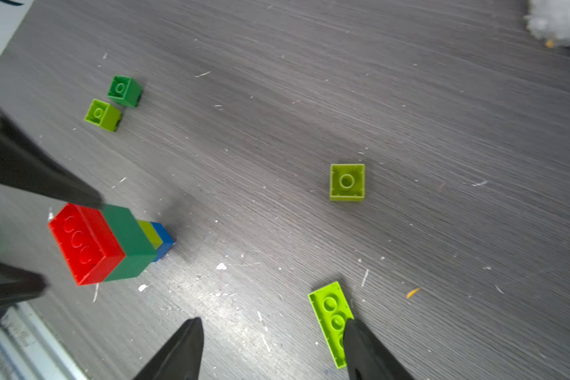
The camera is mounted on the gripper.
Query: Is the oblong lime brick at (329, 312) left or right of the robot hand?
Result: It's right for the oblong lime brick at (329, 312).
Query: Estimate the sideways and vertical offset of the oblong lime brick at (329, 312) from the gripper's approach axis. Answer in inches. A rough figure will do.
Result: Move 2 inches to the right and 4 inches down.
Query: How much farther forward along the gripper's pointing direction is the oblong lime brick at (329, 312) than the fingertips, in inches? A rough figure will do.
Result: That'd be 3 inches.
